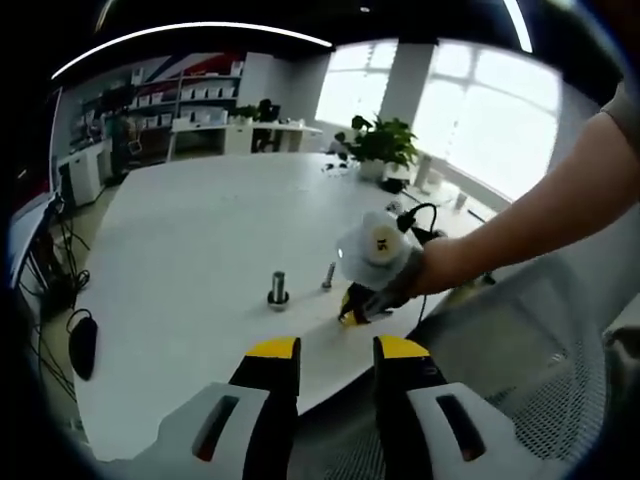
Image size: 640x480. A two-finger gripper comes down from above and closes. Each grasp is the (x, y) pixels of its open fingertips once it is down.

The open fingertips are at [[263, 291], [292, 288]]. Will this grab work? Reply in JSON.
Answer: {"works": true}

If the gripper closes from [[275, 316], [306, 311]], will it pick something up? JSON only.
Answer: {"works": false, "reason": "misses"}

